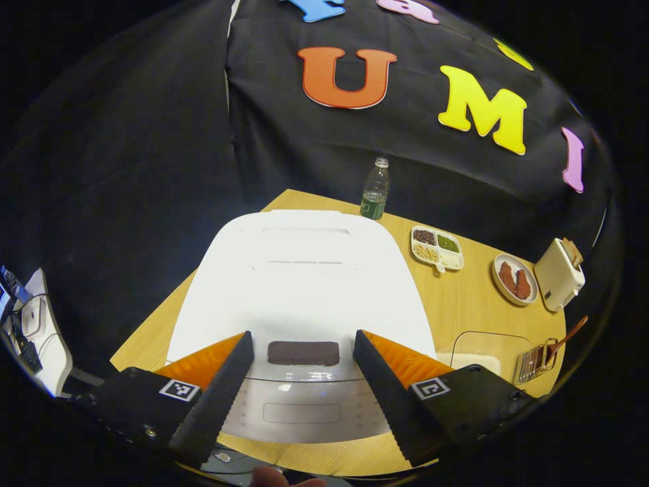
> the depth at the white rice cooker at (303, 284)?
197 mm
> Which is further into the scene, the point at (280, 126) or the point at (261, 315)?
The point at (280, 126)
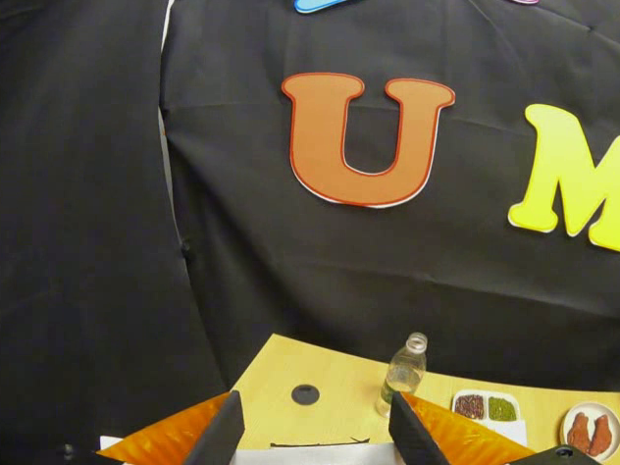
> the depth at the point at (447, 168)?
521 mm
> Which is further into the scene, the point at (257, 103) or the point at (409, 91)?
The point at (257, 103)
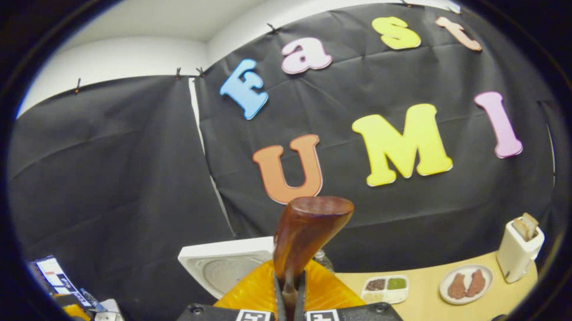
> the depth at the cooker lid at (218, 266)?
302 mm
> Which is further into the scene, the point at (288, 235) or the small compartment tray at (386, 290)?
The small compartment tray at (386, 290)
